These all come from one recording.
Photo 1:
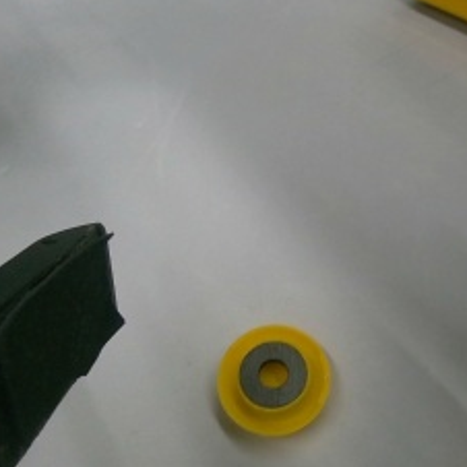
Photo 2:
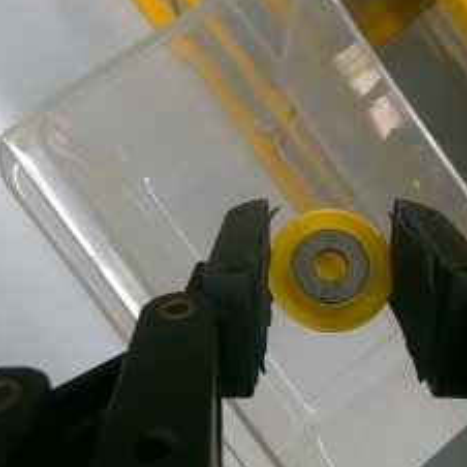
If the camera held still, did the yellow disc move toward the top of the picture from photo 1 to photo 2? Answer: yes
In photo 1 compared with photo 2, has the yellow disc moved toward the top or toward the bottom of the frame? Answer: toward the bottom
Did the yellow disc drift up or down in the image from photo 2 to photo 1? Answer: down
